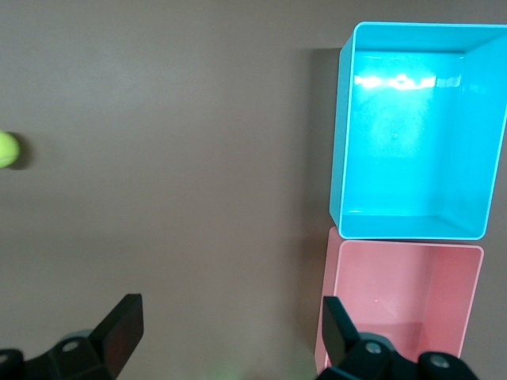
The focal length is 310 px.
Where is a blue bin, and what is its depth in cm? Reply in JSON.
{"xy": [421, 104], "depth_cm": 54.9}
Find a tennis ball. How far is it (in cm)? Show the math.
Pixel: (9, 148)
Edge pixels: (9, 134), (9, 164)
Span in pixels = 164 - 134 = 30 px
Actual span ≈ 5.3 cm
Depth = focal length × actual span / span in pixels = 310 × 5.3 / 30 = 54.8 cm
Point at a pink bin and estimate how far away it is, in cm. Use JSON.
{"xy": [404, 292], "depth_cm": 62.4}
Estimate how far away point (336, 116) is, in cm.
54.9
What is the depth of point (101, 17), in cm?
50.9
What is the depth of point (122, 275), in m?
0.608
